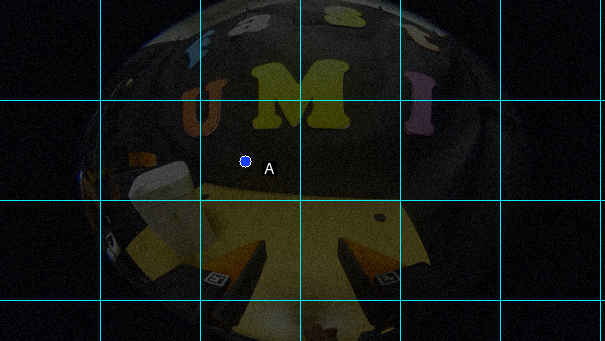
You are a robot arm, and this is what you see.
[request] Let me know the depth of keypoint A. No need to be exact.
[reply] approximately 25 inches
